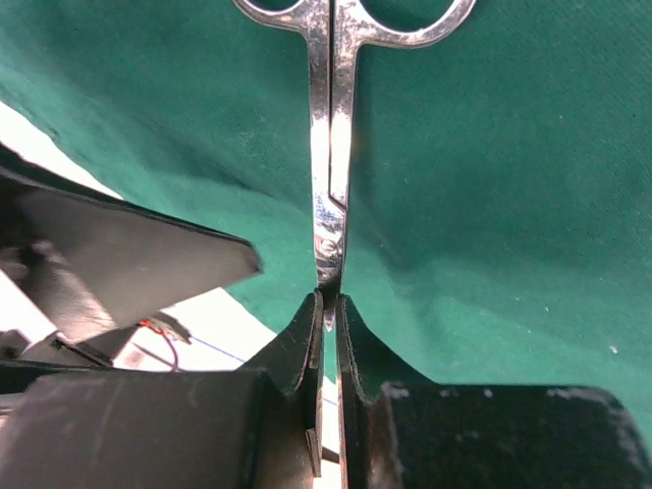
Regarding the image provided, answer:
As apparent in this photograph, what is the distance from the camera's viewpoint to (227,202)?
169 mm

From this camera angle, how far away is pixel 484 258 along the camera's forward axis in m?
0.125

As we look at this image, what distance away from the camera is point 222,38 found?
0.100 metres

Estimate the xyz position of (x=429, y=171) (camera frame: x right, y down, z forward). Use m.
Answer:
(0.025, -0.021, 0.107)

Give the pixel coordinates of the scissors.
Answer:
(331, 183)

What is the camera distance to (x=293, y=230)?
16.4cm

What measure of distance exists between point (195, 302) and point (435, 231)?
29.3cm

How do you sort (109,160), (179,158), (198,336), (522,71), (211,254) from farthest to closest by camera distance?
(198,336) > (109,160) > (179,158) > (211,254) > (522,71)

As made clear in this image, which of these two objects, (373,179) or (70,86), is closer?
(373,179)

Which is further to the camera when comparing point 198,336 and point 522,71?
point 198,336

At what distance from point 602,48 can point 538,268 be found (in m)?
0.066

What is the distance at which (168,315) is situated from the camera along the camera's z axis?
0.475 m

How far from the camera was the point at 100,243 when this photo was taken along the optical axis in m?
0.123

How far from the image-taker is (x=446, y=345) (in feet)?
0.616

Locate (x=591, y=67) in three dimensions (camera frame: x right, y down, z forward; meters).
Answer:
(0.046, -0.032, 0.070)

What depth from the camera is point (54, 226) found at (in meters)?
0.117

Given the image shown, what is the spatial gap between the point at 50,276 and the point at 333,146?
0.326ft

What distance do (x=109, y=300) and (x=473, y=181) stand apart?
0.120 m
